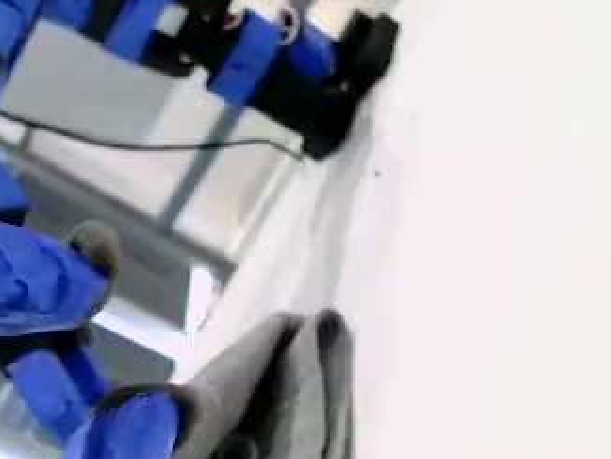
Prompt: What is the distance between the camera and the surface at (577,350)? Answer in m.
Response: 0.257 m.

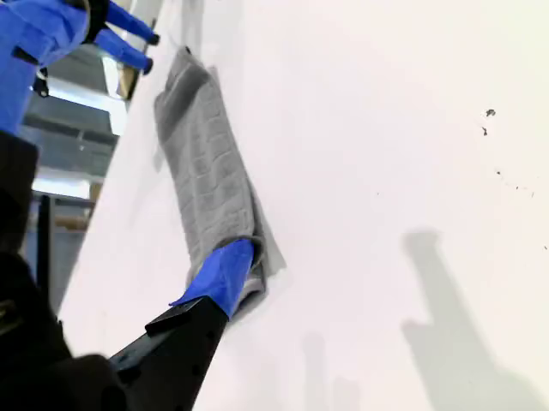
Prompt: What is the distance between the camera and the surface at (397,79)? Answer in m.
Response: 0.234 m.

